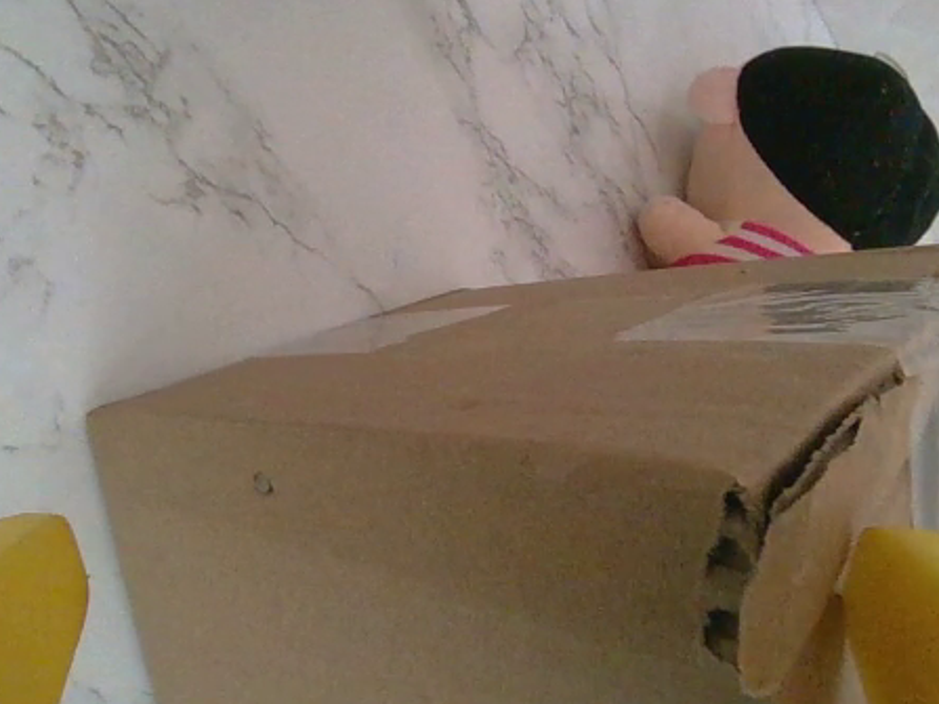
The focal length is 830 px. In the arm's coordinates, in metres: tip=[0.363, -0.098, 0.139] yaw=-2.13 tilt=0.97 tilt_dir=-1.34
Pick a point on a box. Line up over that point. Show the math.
Box: at (471, 551)
Spot straight below the gripper: (58, 480)
Gap right in the image ~ 0.006 m
Gap up in the image ~ 0.000 m
Image right, in the arm's axes = (cos(yaw), sin(yaw)) = (cos(-2.13), sin(-2.13)) = (-0.531, -0.848)
Image up, in the arm's axes = (-sin(yaw), cos(yaw)) = (0.848, -0.531)
Move = gap right * image right + gap up * image up = 0.006 * (-0.531, -0.848) + 0.000 * (0.848, -0.531) = (-0.003, -0.005) m
Goal = tip + move = (0.363, -0.098) + (-0.003, -0.005) = (0.360, -0.103) m
Distance to move = sqrt((-0.003)**2 + (-0.005)**2) = 0.006 m
Lined up before the move (within 0.02 m)? 0.006 < 0.02, so yes
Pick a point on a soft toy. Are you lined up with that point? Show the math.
Soft toy: at (818, 152)
Spot straight below the gripper: (58, 480)
Gap right in the image ~ 0.253 m
Gap up in the image ~ 0.117 m
Image right, in the arm's axes = (cos(yaw), sin(yaw)) = (cos(-2.13), sin(-2.13)) = (-0.531, -0.848)
Image up, in the arm's axes = (-sin(yaw), cos(yaw)) = (0.848, -0.531)
Move = gap right * image right + gap up * image up = 0.253 * (-0.531, -0.848) + 0.117 * (0.848, -0.531) = (-0.035, -0.277) m
Goal = tip + move = (0.363, -0.098) + (-0.035, -0.277) = (0.328, -0.375) m
Distance to move = sqrt((-0.035)**2 + (-0.277)**2) = 0.279 m
Lined up (within 0.02 m)? 0.279 >= 0.02, so no
